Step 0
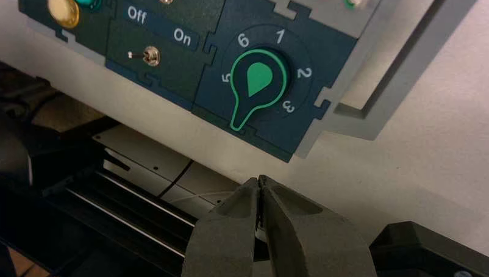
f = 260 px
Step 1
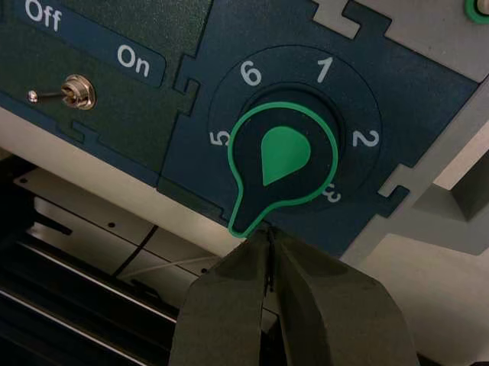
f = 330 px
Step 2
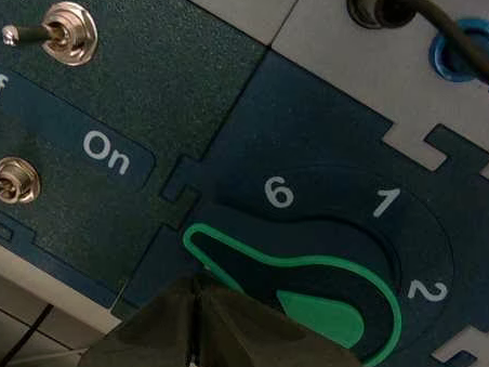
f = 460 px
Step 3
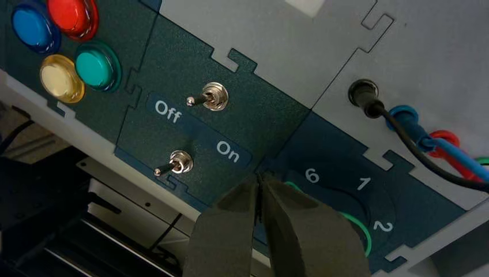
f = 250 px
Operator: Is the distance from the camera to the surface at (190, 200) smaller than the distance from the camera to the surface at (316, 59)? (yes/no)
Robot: No
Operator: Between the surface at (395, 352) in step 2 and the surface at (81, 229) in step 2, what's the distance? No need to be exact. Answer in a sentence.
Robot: Going straight from the surface at (395, 352) in step 2 to the surface at (81, 229) in step 2 covers 11 centimeters.
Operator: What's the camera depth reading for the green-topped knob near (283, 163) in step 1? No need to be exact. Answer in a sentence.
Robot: The range from the camera to the green-topped knob near (283, 163) in step 1 is 12 centimeters.
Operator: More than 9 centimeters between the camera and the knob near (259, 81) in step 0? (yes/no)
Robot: Yes
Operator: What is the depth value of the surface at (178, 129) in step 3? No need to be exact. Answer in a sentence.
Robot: The surface at (178, 129) in step 3 has a depth from the camera of 16 centimeters.
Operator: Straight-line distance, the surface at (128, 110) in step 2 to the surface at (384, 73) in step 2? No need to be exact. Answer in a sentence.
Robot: The surface at (384, 73) in step 2 lies at a distance from the surface at (128, 110) in step 2 of about 7 centimeters.
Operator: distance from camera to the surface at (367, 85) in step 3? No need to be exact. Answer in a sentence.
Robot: The distance from the camera to the surface at (367, 85) in step 3 is 12 centimeters.
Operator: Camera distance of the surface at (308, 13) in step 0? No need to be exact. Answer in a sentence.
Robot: The z-distance from the camera to the surface at (308, 13) in step 0 is 18 centimeters.
